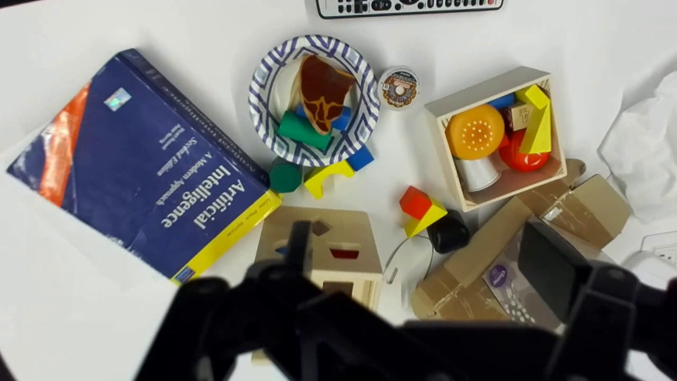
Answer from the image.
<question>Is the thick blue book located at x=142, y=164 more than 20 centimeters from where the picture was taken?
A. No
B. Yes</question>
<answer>B</answer>
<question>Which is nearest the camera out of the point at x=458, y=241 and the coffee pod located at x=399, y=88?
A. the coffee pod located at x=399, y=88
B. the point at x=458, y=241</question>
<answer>A</answer>
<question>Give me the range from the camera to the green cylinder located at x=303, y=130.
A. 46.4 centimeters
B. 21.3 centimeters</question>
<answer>A</answer>
